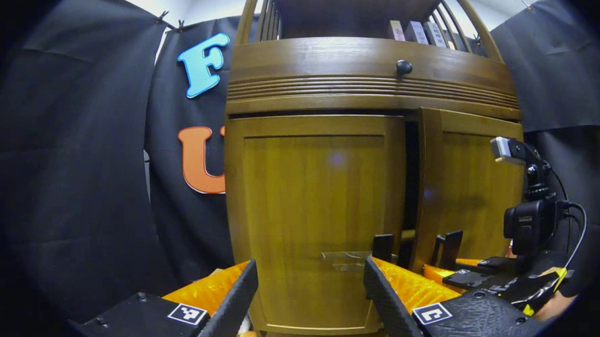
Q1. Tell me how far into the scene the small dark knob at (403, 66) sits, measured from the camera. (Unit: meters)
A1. 0.252 m.

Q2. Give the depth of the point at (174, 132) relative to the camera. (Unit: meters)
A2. 0.667 m.

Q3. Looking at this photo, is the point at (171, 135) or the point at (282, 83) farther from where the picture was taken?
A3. The point at (171, 135).

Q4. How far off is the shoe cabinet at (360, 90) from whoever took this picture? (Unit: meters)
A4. 0.274 m.

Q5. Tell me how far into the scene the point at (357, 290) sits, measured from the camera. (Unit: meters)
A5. 0.299 m.

